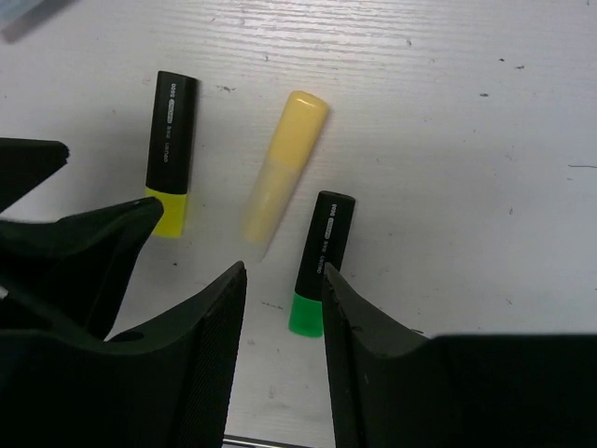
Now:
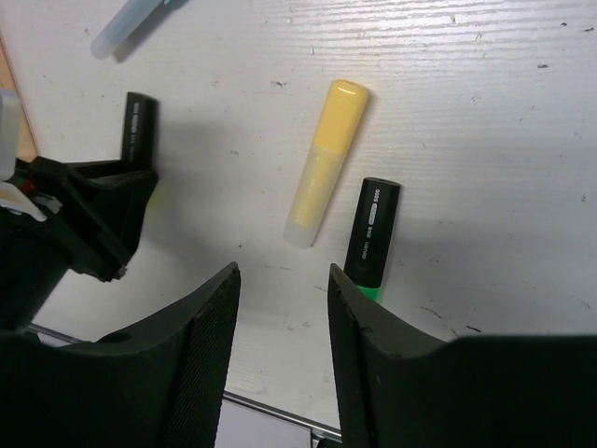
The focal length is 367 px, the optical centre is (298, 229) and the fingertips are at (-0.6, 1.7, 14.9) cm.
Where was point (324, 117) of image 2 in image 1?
[281, 128]
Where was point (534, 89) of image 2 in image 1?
[476, 114]
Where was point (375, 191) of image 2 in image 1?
[332, 206]
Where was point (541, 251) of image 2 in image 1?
[476, 257]
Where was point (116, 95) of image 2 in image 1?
[7, 86]
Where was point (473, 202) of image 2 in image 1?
[420, 215]
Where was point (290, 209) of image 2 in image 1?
[238, 223]
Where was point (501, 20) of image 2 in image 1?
[451, 49]
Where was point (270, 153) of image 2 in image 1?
[215, 163]
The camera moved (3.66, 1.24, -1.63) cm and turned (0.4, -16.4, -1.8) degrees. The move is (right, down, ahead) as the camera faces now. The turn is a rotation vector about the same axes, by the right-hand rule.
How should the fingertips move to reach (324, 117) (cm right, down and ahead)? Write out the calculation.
Same point in image 1: (281, 128)
Lens distortion: small
Corrected for the turn = (281, 128) rotated by (-0.4, 16.4, 1.8) degrees = (391, 129)
Disparity in x = 391 - 324 = 67 px
Pixels from centre = 391 - 298 = 93 px
Depth = (focal length · move right - pixels from centre · move ahead) / disparity = (367 · 3.66 - 93 · (-1.63)) / 67 = (1343.22 - (-151.59)) / 67 = 1494.81 / 67 = 22.3 cm
Right of the camera = (x - centre x) · depth / focal length = (324 - 298) · 22.3 / 367 = 1.6 cm
Down from the camera = (y - centre y) · depth / focal length = (117 - 229) · 22.3 / 367 = -6.8 cm
From the fingertips = (right, down, depth) - fingertips = (1.6, -6.8, 22.3) - (-0.6, 1.7, 14.9) = (2.2, -8.5, 7.4) cm
If I closed now, would that point be between the fingertips? no
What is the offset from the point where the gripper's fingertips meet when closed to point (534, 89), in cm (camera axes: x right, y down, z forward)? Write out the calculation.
Same point in image 1: (476, 114)
Lens distortion: small
Corrected for the turn = (476, 114) rotated by (-0.4, 16.4, 1.8) degrees = (636, 101)
Disparity in x = 636 - 534 = 102 px
Pixels from centre = 636 - 298 = 338 px
Depth = (focal length · move right - pixels from centre · move ahead) / disparity = (367 · 3.66 - 338 · (-1.63)) / 102 = (1343.22 - (-550.94)) / 102 = 1894.16 / 102 = 18.6 cm
Right of the camera ≈ 12.2 cm
Down from the camera ≈ -7.2 cm
From the fingertips = (right, down, depth) - fingertips = (12.2, -7.2, 18.6) - (-0.6, 1.7, 14.9) = (12.8, -8.9, 3.7) cm
If I closed now, would that point be between the fingertips? no
